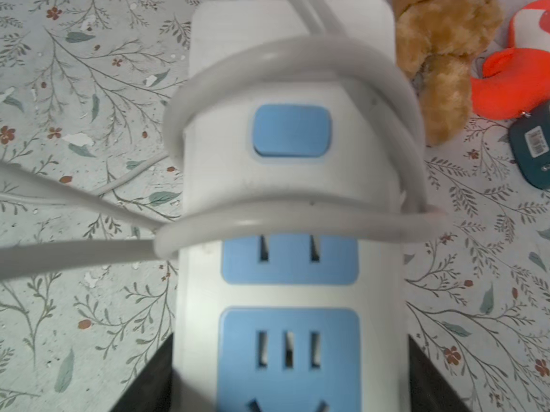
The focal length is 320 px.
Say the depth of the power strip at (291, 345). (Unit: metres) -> Depth: 0.072 metres.
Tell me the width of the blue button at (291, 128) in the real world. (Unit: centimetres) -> It's about 1.2 centimetres across.
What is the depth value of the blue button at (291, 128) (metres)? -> Maybe 0.079 metres.
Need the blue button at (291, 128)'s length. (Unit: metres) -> It's about 0.019 metres long.
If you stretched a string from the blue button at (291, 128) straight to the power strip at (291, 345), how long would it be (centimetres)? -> Somewhere around 4.7 centimetres.
